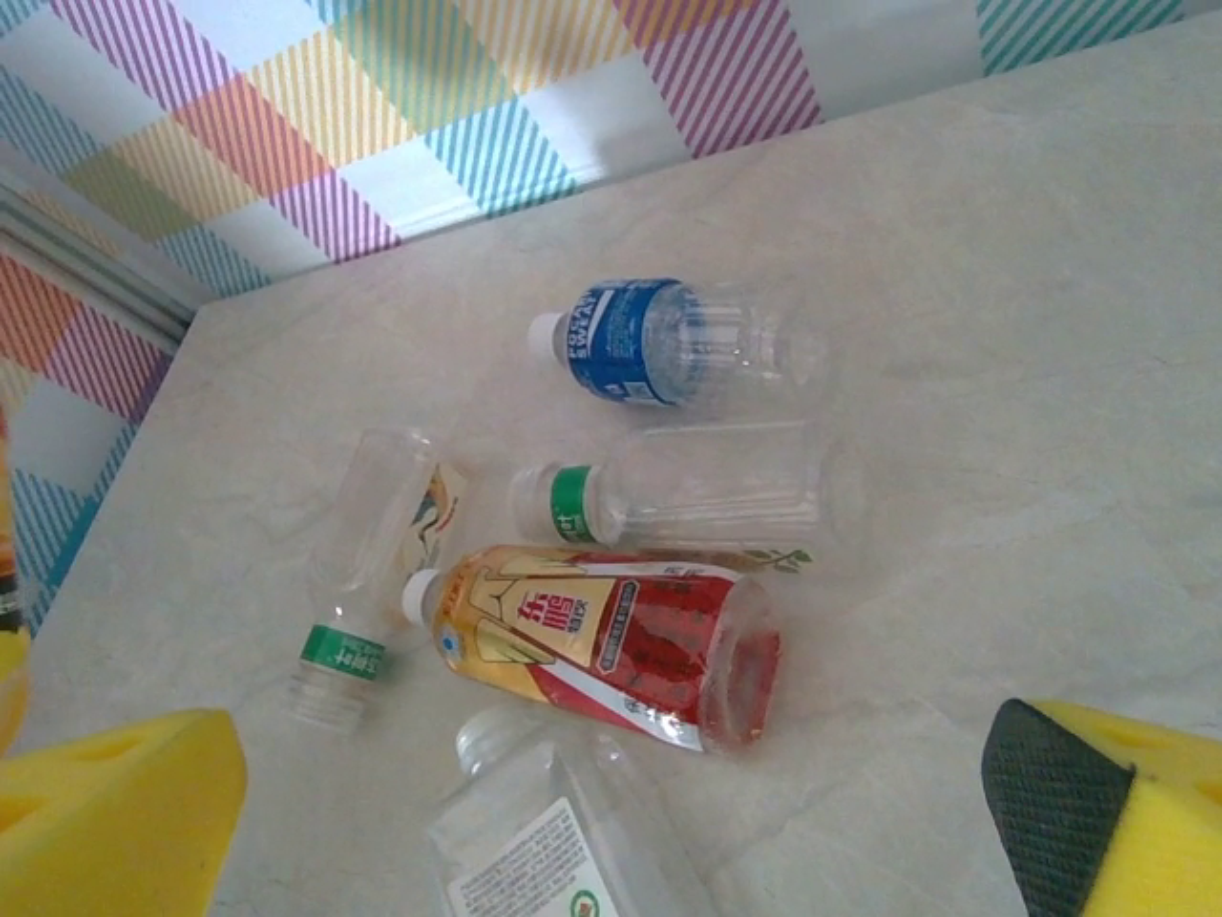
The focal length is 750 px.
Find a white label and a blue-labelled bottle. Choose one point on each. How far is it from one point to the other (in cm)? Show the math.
White label: pixel (554, 831), depth ≈ 27.3 cm
Blue-labelled bottle: pixel (650, 344), depth ≈ 35.5 cm
Gap in the image plane ≈ 19.4 cm
Depth gap = 35.5 - 27.3 = 8.2 cm
Distance = √(gap in the image plane² + depth gap²) = √(19.4² + 8.2²) = 21.1 cm
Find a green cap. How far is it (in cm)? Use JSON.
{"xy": [373, 574], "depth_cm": 39.1}
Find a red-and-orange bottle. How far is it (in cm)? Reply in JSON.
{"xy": [611, 640], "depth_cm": 27.9}
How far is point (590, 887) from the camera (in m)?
0.26
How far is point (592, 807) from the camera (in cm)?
27.0
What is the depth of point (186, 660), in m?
0.51
